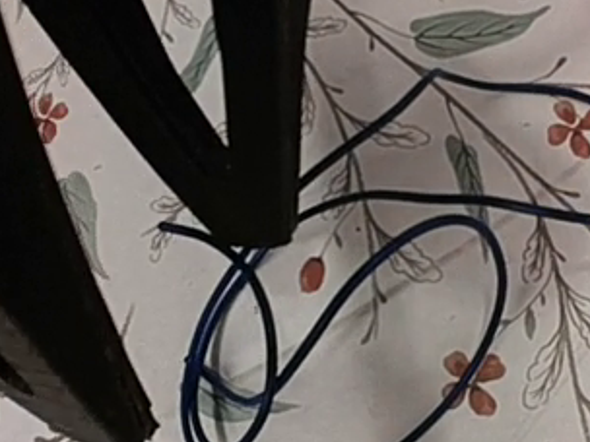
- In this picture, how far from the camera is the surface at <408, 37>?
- 0.158 meters
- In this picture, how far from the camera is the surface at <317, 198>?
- 0.151 meters
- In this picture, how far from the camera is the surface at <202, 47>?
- 0.172 meters
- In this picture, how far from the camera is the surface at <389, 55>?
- 0.158 meters
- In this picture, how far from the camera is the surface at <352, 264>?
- 0.145 meters
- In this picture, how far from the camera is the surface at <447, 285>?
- 0.138 meters
